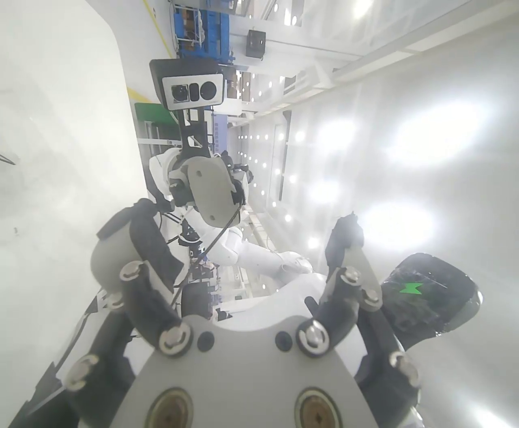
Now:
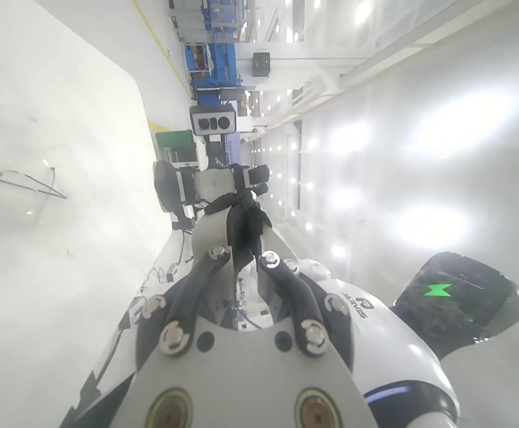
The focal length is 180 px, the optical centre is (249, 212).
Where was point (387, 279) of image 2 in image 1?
hidden
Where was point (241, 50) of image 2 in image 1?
[236, 24]
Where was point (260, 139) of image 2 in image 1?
[248, 125]
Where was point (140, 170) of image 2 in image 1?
[114, 141]
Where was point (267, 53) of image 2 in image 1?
[263, 33]
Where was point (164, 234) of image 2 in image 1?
hidden
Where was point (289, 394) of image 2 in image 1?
on the gripper
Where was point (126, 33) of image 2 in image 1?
out of view
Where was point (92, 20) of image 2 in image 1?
out of view
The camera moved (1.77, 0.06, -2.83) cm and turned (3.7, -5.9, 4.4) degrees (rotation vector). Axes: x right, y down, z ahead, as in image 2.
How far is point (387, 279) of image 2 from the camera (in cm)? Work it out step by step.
Same point in image 1: hidden, so can't triangulate
Estimated depth ≈ 340.8 cm
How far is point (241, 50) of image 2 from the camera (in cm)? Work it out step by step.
Same point in image 1: (236, 24)
Lens distortion: small
With the camera's turn undone = (236, 24) rotated by (-3.7, 5.9, -4.4) degrees = (242, 48)
Shift in y = 48 - 50 = -2 px, too small to triangulate
Estimated depth ≈ 448.9 cm
